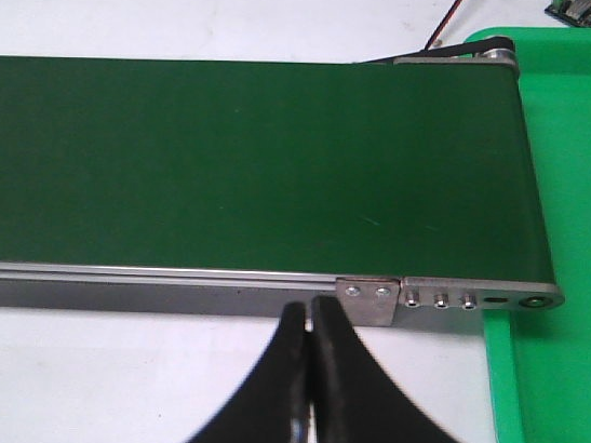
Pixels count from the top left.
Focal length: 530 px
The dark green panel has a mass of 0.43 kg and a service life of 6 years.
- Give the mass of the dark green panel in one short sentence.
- The dark green panel has a mass of 0.43 kg.
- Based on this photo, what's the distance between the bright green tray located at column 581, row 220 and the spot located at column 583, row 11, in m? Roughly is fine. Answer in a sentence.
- They're about 0.20 m apart.
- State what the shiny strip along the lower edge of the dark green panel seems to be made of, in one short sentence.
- It seems to be made of silver-coloured metal.
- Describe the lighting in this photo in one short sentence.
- The scene is brightly lit, while the gripper at the bottom edge looks almost black.
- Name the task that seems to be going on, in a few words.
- Handling or assembling a metal-edged panel
